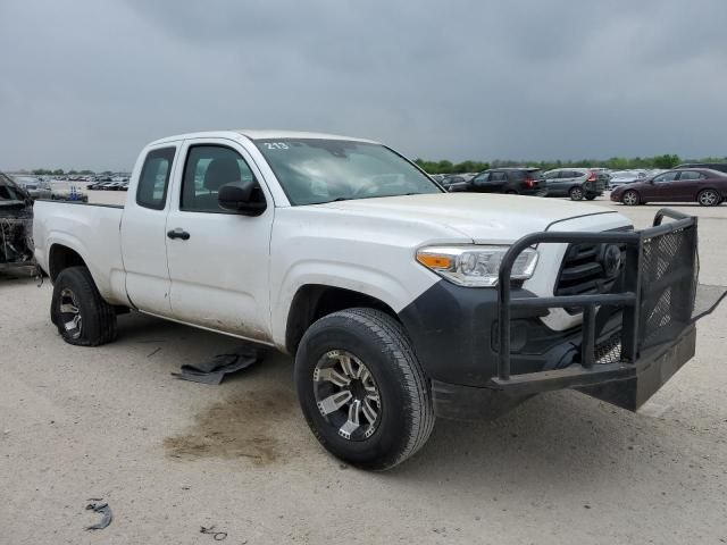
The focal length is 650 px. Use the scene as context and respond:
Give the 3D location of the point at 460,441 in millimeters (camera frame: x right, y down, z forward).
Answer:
(593, 1030, 3955)

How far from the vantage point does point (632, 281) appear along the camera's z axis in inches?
119

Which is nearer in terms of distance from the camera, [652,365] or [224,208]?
[652,365]

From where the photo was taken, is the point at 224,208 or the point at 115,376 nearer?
the point at 224,208

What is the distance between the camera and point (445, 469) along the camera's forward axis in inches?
142

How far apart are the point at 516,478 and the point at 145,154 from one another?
12.5ft

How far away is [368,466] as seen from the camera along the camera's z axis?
3473 millimetres

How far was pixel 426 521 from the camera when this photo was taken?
3080mm

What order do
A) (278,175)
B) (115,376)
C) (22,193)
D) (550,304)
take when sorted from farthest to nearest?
(22,193) > (115,376) > (278,175) > (550,304)

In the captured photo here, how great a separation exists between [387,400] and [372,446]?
0.32m

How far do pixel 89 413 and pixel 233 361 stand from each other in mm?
1265

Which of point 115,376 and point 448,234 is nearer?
point 448,234

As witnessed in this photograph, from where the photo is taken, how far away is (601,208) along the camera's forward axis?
4.10 meters

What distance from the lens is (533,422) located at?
4.20m

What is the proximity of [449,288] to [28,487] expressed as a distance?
2420 millimetres

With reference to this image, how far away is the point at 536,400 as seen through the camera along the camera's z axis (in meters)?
4.52

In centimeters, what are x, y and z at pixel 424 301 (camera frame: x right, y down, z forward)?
(29, 14, 309)

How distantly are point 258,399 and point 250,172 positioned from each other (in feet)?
5.34

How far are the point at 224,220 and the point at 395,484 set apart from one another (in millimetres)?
1999

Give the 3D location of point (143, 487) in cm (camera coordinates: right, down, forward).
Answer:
(-115, 113, 339)

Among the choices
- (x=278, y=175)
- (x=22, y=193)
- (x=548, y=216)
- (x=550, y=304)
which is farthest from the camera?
(x=22, y=193)

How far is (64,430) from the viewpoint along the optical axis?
13.5ft

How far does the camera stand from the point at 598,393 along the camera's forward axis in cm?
308
